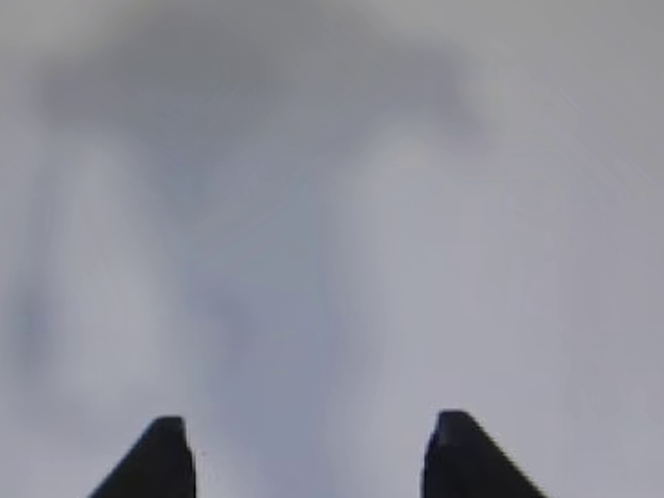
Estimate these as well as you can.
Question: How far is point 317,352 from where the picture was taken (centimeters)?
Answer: 37.3 cm

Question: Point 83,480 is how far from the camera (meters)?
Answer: 0.357 m

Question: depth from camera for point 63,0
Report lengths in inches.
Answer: 14.5 in

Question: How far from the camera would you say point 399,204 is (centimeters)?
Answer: 38.2 cm

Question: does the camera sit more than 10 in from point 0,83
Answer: yes

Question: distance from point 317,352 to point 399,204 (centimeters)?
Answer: 7.2 cm

